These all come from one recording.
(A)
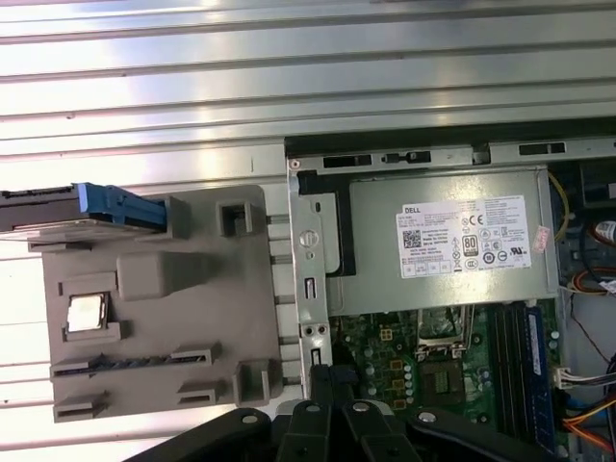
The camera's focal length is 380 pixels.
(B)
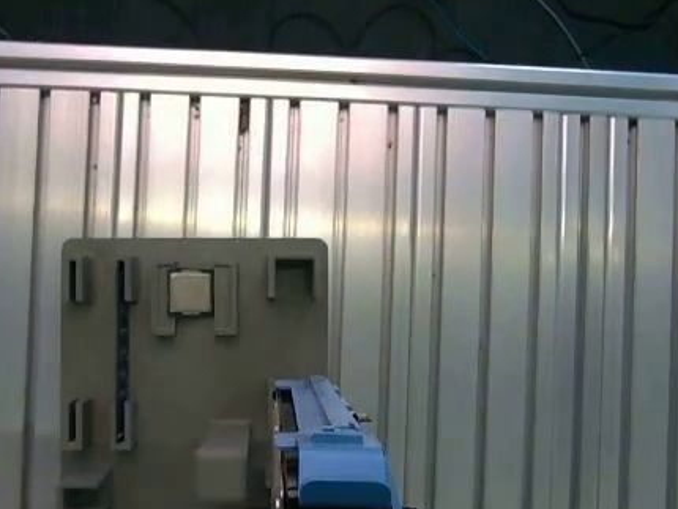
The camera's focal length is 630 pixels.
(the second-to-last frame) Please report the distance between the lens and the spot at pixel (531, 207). 22.3 cm
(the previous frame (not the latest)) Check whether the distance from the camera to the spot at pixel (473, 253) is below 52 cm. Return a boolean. True
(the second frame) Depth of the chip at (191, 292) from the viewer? 47.0 cm
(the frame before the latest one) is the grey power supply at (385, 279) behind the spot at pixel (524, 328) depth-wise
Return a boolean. False
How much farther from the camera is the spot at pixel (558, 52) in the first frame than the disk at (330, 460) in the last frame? 27.4 cm
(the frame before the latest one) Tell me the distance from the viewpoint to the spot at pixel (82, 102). 37.9 cm
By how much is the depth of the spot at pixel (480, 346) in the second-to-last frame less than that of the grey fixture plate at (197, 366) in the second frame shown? 11.4 cm
